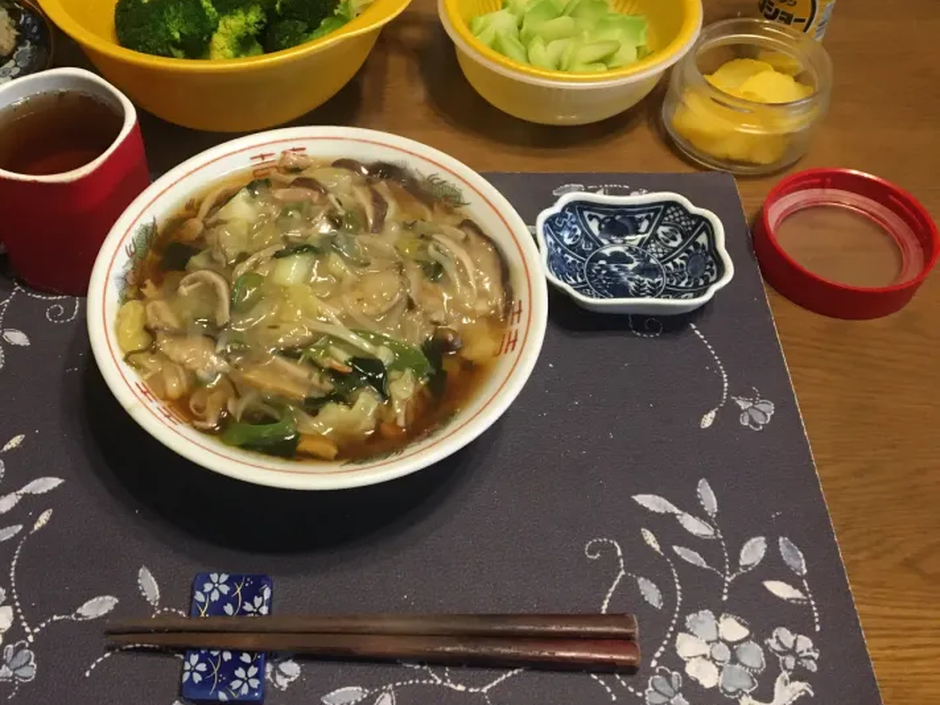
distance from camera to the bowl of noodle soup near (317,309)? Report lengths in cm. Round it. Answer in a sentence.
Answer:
The bowl of noodle soup near (317,309) sits 56 cm from the camera.
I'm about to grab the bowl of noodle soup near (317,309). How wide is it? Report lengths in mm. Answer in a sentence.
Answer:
Width-wise, the bowl of noodle soup near (317,309) comes in at 214 mm.
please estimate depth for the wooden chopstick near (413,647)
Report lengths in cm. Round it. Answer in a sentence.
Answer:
Measured from the camera, the wooden chopstick near (413,647) is 50 cm away.
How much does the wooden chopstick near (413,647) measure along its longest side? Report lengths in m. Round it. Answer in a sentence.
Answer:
Tip to tip, the wooden chopstick near (413,647) measures about 0.22 m.
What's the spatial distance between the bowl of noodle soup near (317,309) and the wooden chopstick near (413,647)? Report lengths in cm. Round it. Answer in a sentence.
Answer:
Taking depth into account, the bowl of noodle soup near (317,309) and the wooden chopstick near (413,647) are 16 cm apart.
